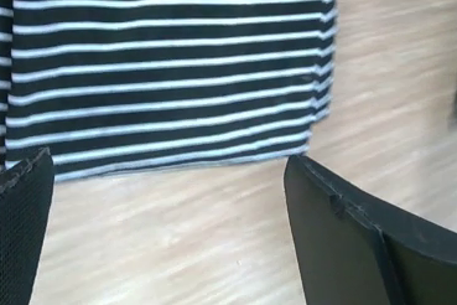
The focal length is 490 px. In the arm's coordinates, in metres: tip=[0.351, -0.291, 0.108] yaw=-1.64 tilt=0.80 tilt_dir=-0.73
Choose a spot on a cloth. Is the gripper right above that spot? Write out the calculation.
Cloth: at (161, 1)
Going straight down, the gripper lands at: (81, 107)
Error right in the image ≈ 0.039 m
Error up in the image ≈ 0.043 m
Image right, in the arm's axes = (cos(yaw), sin(yaw)) = (cos(-1.64), sin(-1.64)) = (-0.069, -0.998)
Image up, in the arm's axes = (-sin(yaw), cos(yaw)) = (0.998, -0.069)
Move = error right × image right + error up × image up = 0.039 × (-0.069, -0.998) + 0.043 × (0.998, -0.069) = (0.040, -0.042) m
Goal = tip + move = (0.351, -0.291) + (0.040, -0.042) = (0.391, -0.333) m
Length of the move = √(0.040² + (-0.042)²) = 0.058 m
Lined up (within 0.02 m)? 0.058 ≥ 0.02, so no
